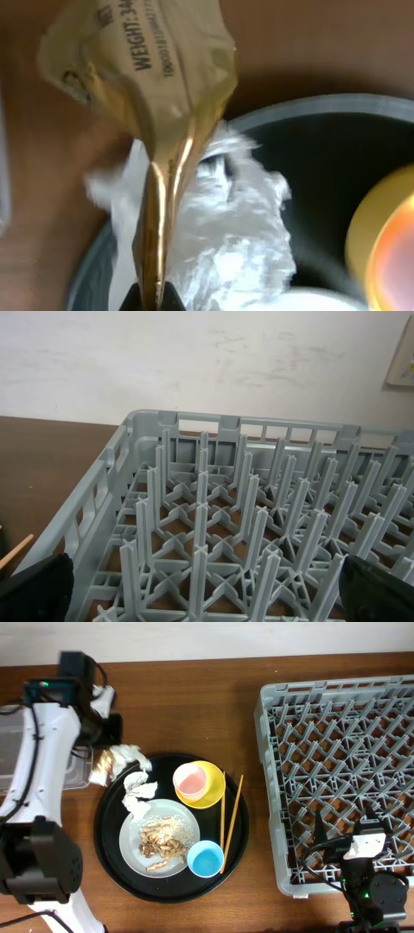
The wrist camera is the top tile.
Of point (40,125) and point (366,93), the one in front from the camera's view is point (40,125).
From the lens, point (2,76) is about 22.4 centimeters away.
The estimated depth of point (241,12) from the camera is 24.8 centimeters.
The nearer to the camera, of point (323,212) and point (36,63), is point (36,63).
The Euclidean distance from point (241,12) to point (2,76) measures 15.2 centimeters.
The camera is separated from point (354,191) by 28.1 centimeters.
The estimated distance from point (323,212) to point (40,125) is 19.7 centimeters.
